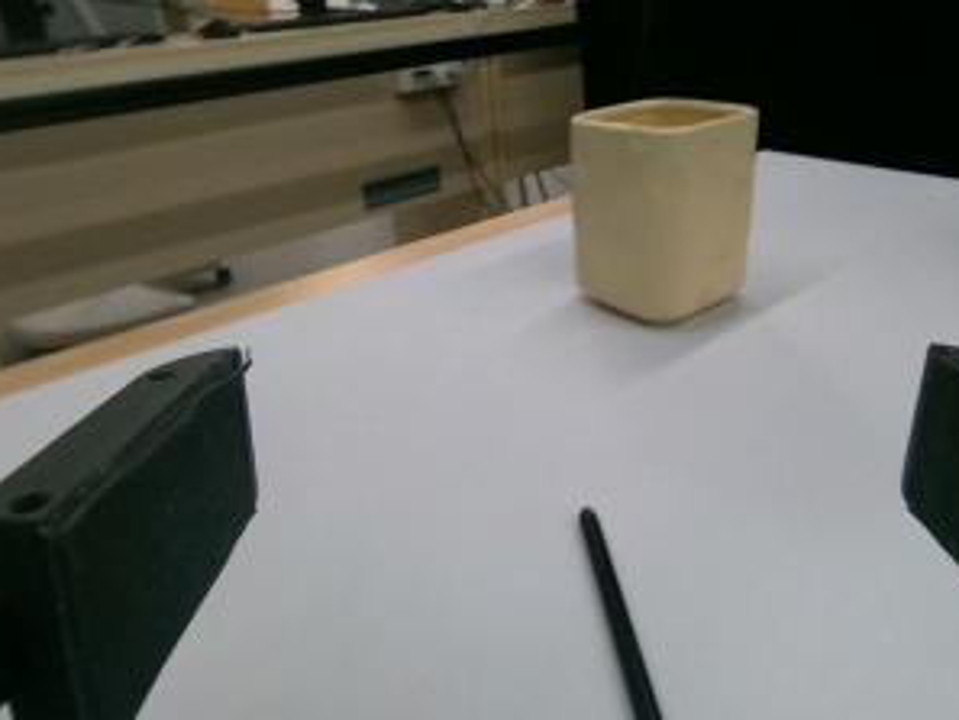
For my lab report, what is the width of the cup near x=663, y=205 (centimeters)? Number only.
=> 9.8
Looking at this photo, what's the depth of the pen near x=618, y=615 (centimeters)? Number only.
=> 21.7
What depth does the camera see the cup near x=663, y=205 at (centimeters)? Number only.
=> 35.7
